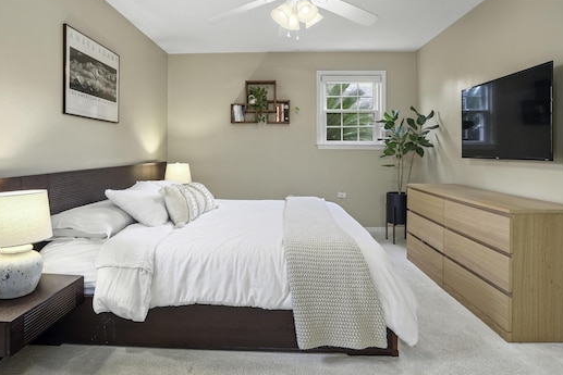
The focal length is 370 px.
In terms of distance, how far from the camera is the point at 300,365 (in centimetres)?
203

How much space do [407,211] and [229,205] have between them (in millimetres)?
1999

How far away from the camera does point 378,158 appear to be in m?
5.23

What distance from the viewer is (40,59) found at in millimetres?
2526

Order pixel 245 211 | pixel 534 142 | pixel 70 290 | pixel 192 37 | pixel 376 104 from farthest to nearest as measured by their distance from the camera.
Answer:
pixel 376 104 > pixel 192 37 > pixel 245 211 > pixel 534 142 > pixel 70 290

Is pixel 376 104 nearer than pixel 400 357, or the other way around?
pixel 400 357

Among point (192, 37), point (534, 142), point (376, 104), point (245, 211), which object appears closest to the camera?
point (534, 142)

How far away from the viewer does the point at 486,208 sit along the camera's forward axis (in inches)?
101

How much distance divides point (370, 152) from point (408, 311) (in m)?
3.45

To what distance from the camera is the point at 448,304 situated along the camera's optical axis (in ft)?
9.56

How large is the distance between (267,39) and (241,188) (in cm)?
203

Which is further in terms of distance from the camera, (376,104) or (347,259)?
(376,104)

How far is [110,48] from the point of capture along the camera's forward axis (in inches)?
139

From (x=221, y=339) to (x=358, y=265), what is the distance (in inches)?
36.2

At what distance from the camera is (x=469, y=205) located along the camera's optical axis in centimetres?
280

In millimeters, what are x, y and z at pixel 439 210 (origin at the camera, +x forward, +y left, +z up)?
(3317, -1417, -206)

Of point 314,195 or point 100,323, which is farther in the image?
point 314,195

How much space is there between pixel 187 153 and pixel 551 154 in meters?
4.20

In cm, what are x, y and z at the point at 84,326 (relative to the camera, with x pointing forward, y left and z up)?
(218, 120, -84)

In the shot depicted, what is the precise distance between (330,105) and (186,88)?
81.6 inches

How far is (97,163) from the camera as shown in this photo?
3.30m

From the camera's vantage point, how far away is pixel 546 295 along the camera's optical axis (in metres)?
2.33

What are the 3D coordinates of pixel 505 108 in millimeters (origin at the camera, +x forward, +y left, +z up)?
(2992, -1806, 640)
